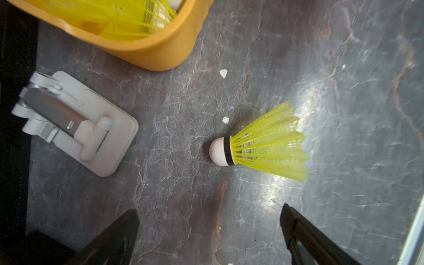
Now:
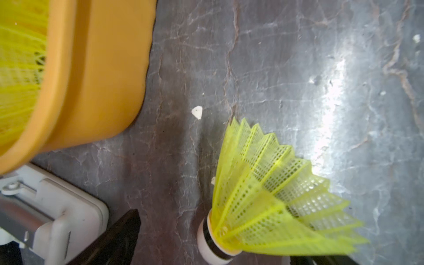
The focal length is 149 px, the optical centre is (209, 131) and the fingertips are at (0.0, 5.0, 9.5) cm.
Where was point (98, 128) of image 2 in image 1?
[166, 59]
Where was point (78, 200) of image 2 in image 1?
[118, 110]
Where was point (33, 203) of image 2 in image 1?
[72, 106]
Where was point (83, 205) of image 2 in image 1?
[123, 115]
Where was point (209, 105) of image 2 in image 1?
[232, 71]
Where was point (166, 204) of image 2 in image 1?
[186, 130]
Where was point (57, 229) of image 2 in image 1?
[102, 124]
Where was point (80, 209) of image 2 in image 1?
[120, 117]
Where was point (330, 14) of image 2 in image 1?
[309, 41]
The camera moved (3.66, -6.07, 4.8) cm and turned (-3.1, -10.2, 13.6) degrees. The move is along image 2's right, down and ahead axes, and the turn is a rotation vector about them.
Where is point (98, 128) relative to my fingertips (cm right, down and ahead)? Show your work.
In image 1: (166, 59)
Lens distortion: small
Without the rotation = (166, 59) rotated by (3.1, 10.2, -13.6) degrees = (177, 61)
Parallax in x = 177 - 98 = 79 px
Pixels from centre = 177 - 209 = -32 px
Depth = (focal length * move right - pixels from centre * move ahead) / parallax = (149 * 3.66 - (-32) * 4.8) / 79 = (545.34 - (-153.6)) / 79 = 698.94 / 79 = 8.8 cm
Right of the camera = (x - centre x) * depth / focal length = (98 - 209) * 8.8 / 149 = -6.6 cm
Down from the camera = (y - centre y) * depth / focal length = (128 - 131) * 8.8 / 149 = -0.2 cm
Offset = (right, down, depth) - fingertips = (-6.6, -0.2, 8.8) - (0.0, 5.0, 9.5) = (-6.6, -5.2, -0.7) cm
Between the fingers? no
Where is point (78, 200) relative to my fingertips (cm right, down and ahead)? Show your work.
In image 1: (118, 110)
Lens distortion: small, but non-square pixels can throw off triangulation
Estimated depth ~ 11.8 cm
Right of the camera ~ -10.5 cm
Down from the camera ~ 5.2 cm
Offset = (right, down, depth) - fingertips = (-10.5, 5.2, 11.8) - (0.0, 5.0, 9.5) = (-10.5, 0.2, 2.3) cm
Between the fingers? no
